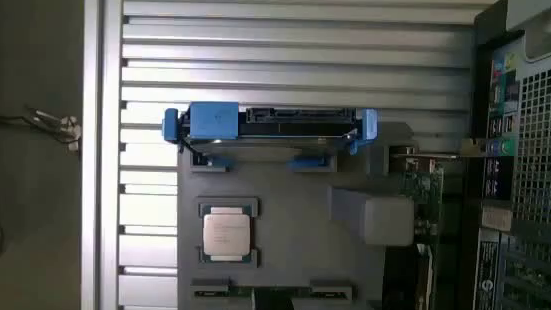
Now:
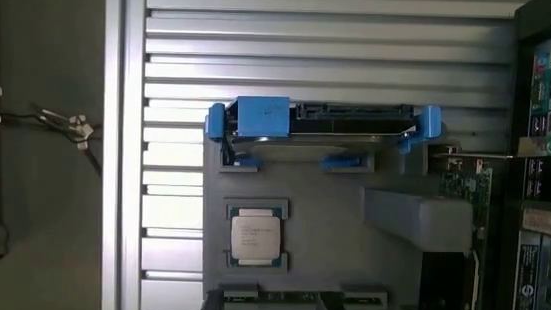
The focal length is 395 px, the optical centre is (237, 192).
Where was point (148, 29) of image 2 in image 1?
[125, 35]
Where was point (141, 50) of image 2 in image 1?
[118, 55]
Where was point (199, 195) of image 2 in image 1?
[174, 194]
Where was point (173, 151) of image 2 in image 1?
[149, 152]
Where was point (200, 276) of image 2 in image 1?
[175, 271]
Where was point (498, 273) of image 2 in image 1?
[459, 269]
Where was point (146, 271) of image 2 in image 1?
[124, 267]
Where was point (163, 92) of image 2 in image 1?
[140, 95]
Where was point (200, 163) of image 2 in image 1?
[175, 163]
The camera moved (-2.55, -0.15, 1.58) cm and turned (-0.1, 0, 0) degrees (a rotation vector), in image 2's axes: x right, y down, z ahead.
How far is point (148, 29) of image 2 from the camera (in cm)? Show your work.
Same point in image 1: (125, 35)
Lens distortion: small
Without the rotation = (125, 35) rotated by (0.1, 0, 0) degrees = (125, 34)
Shift in x = 125 - 148 = -23 px
Pixels from centre = 125 - 237 = -112 px
Depth = (focal length · move right - pixels from centre · move ahead) / shift = (395 · (-2.55) - (-112) · 1.58) / (-23) = (-1007.25 - (-176.96)) / (-23) = -830.29 / (-23) = 36.1 cm
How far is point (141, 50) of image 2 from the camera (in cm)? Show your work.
Same point in image 1: (118, 55)
Lens distortion: small
Without the rotation = (118, 55) rotated by (0.1, 0, 0) degrees = (118, 54)
Shift in x = 118 - 141 = -23 px
Pixels from centre = 118 - 237 = -119 px
Depth = (focal length · move right - pixels from centre · move ahead) / shift = (395 · (-2.55) - (-119) · 1.58) / (-23) = (-1007.25 - (-188.02)) / (-23) = -819.23 / (-23) = 35.6 cm
